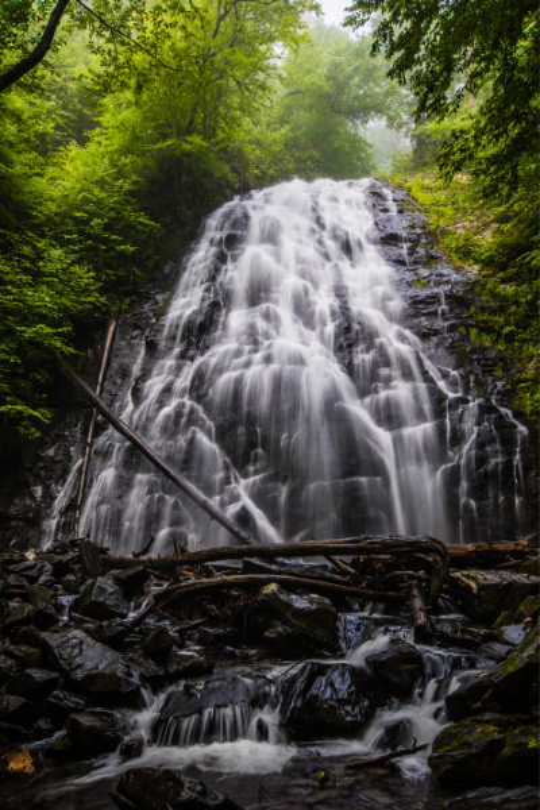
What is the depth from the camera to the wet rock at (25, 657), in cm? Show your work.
Edges: (4, 653), (41, 653)
Physical span across the view ~ 33.5 cm
Span in the image = 41 - 4 = 37 px
Focal length ~ 420 px
Depth = focal length * physical span / span in the image = 420 * 33.5 / 37 = 380.3 cm
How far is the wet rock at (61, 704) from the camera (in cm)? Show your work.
Edges: (41, 706), (86, 706)
Physical span across the view ~ 35.7 cm
Span in the image = 86 - 41 = 45 px
Depth = focal length * physical span / span in the image = 420 * 35.7 / 45 = 333.2 cm
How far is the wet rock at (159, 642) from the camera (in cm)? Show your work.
Edges: (165, 627), (149, 657)
Physical span across the view ~ 33.8 cm
Span in the image = sqrt((165 - 149)**2 + (657 - 627)**2) = 34 px
Depth = focal length * physical span / span in the image = 420 * 33.8 / 34 = 417.5 cm
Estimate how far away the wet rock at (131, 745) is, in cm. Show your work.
Edges: (119, 746), (144, 746)
Physical span across the view ~ 18.6 cm
Span in the image = 144 - 119 = 25 px
Depth = focal length * physical span / span in the image = 420 * 18.6 / 25 = 312.5 cm
